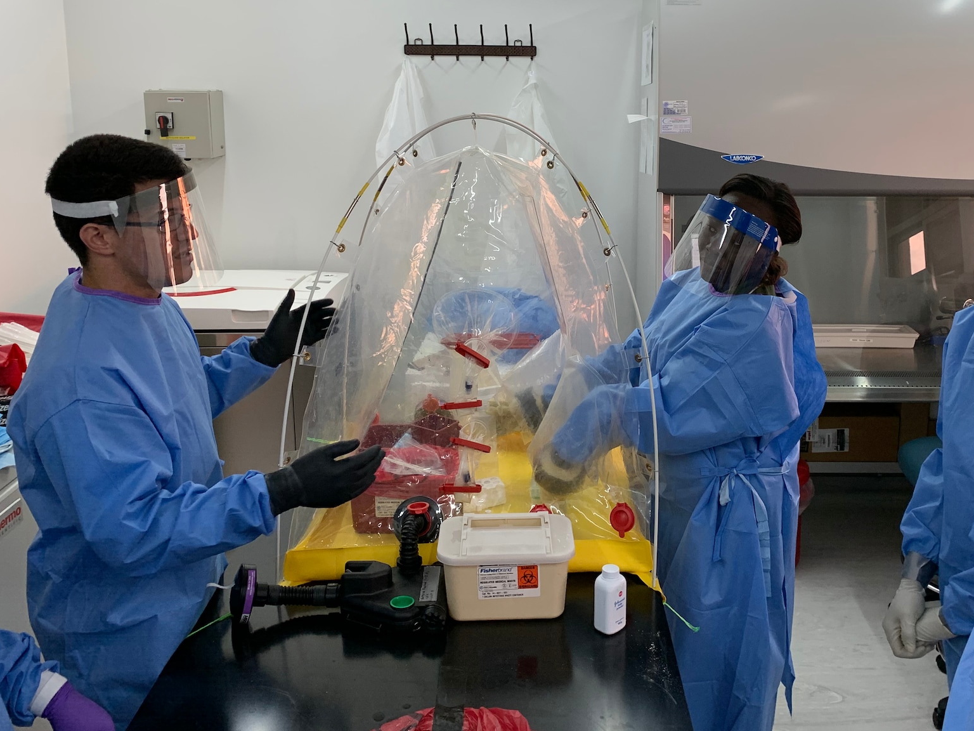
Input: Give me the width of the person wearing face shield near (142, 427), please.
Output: 0.54 metres
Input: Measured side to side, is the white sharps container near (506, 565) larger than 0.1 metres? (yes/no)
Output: yes
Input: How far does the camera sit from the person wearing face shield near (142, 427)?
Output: 1.40 metres
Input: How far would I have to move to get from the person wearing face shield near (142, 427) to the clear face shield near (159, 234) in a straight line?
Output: 0.30 metres
